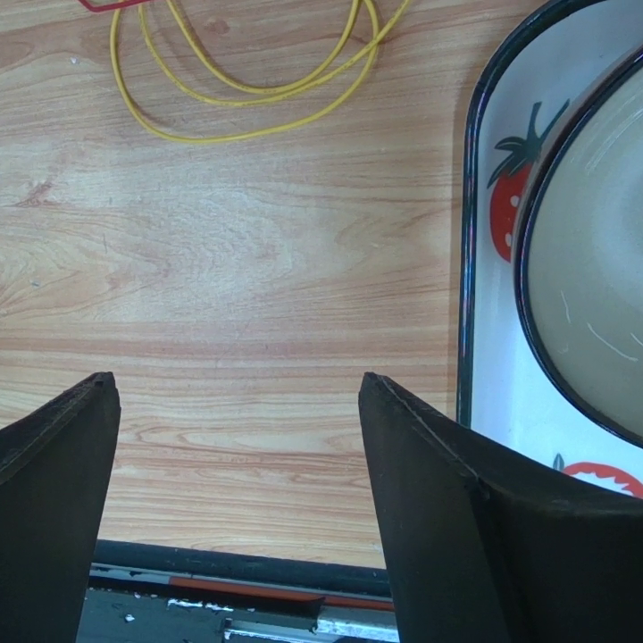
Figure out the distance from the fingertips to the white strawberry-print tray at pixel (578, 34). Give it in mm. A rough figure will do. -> 157 mm
